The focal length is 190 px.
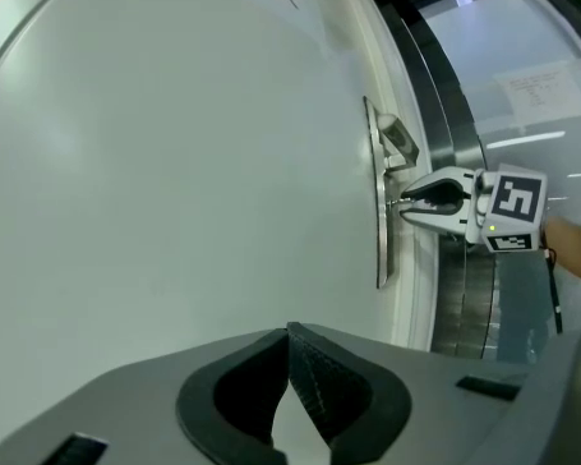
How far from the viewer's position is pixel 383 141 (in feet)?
1.020

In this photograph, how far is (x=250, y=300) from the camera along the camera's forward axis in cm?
13.9

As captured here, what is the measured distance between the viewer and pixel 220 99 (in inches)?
5.06

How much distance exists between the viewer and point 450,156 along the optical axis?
1.814 ft

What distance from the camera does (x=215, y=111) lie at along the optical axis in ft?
0.413

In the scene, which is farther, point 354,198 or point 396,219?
point 396,219

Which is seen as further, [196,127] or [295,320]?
[295,320]

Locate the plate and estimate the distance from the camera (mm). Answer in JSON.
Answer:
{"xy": [379, 229], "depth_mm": 286}

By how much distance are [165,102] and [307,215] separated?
0.149 meters

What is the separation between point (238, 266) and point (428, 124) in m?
0.789

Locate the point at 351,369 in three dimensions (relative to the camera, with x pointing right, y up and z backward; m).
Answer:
(0.023, -0.051, -0.061)

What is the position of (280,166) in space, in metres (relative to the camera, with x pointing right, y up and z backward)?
(-0.009, 0.058, -0.165)

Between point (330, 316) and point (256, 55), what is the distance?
28.6cm

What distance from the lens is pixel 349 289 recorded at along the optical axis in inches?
8.92

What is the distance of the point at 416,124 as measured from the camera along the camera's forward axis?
36.9 cm

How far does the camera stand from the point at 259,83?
6.06 inches

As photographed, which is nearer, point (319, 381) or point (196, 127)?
point (319, 381)

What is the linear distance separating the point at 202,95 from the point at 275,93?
7.7cm
